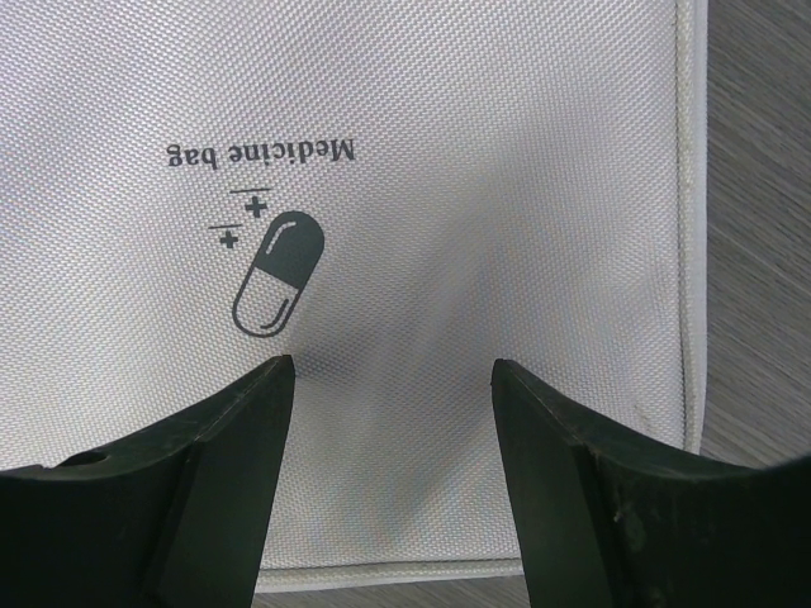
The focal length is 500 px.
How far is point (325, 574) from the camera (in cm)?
16.6
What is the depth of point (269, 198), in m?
0.15
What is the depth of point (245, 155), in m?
0.14
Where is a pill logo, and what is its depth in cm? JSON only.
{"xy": [285, 260], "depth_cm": 15.0}
